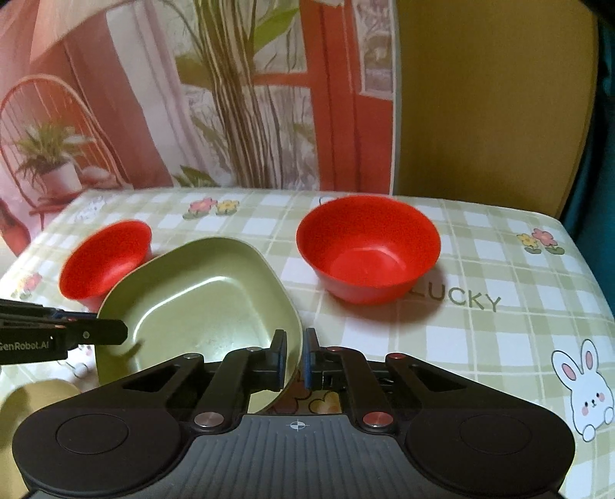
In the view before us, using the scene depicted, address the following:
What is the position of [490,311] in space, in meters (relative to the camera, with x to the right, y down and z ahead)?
(0.175, 0.037, 0.213)

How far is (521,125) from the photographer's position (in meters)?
0.26

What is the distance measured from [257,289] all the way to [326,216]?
109 mm

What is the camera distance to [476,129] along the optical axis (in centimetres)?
29.8

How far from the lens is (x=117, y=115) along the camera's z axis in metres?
0.38

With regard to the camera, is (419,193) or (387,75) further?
(419,193)

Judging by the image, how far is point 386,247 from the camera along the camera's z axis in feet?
0.88

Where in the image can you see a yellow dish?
[39,395]

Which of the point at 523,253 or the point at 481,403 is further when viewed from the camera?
the point at 523,253

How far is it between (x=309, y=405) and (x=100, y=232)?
0.29m

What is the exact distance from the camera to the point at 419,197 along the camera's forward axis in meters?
0.39

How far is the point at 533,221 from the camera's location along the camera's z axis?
299 millimetres

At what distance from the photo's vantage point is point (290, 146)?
0.39 metres

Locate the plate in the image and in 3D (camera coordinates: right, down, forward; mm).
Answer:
[200,307], at (-64, 26, 187)

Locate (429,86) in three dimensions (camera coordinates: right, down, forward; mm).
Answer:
(169, -228, 278)

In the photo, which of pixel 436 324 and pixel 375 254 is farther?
pixel 375 254

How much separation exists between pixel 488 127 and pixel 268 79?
0.30m

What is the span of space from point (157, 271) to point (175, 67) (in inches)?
12.78

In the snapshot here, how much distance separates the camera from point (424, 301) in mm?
232
